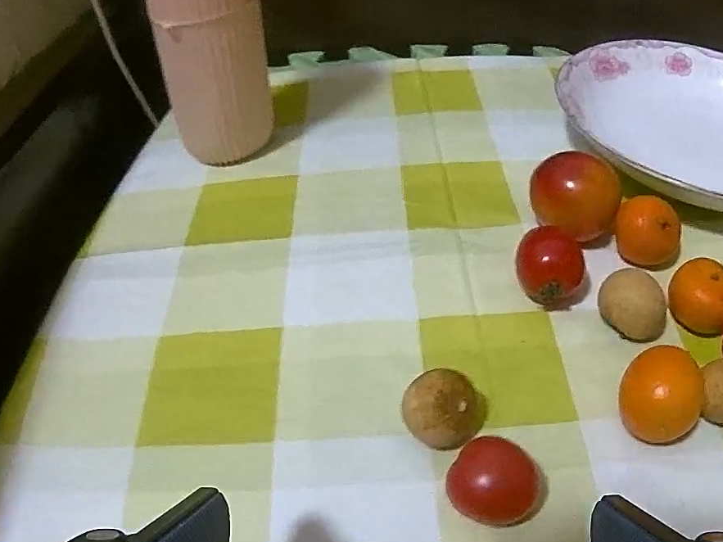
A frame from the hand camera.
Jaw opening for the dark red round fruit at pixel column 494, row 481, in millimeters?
30
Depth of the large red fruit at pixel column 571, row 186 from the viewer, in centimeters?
26.0
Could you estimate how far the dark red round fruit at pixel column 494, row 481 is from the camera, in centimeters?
18.5
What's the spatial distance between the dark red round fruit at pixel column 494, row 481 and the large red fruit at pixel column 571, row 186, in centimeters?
14.5
